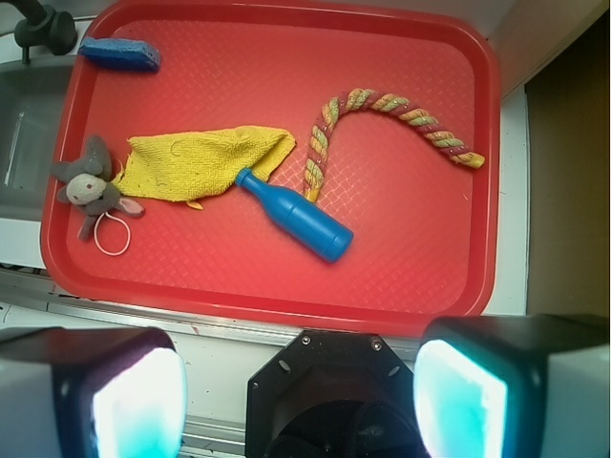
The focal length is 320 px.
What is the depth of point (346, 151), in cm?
29.5
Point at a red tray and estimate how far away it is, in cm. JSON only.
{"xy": [421, 249], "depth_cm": 28.5}
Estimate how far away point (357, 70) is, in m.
0.303
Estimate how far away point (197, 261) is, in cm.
29.0
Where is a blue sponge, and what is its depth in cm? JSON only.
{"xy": [120, 52], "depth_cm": 29.5}
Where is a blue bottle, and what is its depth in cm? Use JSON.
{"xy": [295, 218], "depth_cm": 26.6}
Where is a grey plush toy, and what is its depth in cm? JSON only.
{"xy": [91, 181], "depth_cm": 26.9}
